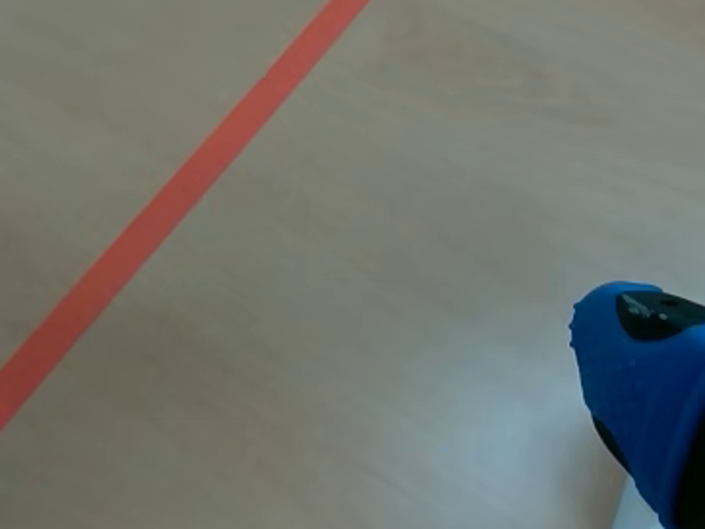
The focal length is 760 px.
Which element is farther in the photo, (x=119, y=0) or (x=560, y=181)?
(x=119, y=0)

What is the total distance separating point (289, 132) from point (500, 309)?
5.67 inches

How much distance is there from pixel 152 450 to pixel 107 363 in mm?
47

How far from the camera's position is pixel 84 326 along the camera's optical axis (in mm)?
344

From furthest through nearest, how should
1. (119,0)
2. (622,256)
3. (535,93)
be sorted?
(119,0) > (535,93) > (622,256)

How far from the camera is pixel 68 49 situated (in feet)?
1.410

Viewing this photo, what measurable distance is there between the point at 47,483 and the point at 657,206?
0.310m

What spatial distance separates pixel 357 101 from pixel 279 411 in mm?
177

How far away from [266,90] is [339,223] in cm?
9.5

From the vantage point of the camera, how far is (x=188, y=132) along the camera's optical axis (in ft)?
1.312

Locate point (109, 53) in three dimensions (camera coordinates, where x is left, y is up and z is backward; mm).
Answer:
(137, 119, -428)

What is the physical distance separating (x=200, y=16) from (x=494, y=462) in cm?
30.0

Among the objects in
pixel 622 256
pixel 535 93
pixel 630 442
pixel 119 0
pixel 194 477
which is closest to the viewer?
pixel 630 442

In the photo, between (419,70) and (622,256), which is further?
(419,70)

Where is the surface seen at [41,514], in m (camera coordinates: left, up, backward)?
(0.127, -0.102, -0.302)

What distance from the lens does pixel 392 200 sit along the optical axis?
1.244 ft

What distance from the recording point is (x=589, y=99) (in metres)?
0.411

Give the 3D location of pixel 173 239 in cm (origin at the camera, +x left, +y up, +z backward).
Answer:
(8.7, 1.2, -36.7)

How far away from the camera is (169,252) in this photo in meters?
0.364

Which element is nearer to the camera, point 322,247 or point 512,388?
point 512,388

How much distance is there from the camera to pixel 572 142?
1.301ft

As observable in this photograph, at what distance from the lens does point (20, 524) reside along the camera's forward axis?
30.0 centimetres

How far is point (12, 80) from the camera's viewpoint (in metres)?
0.419
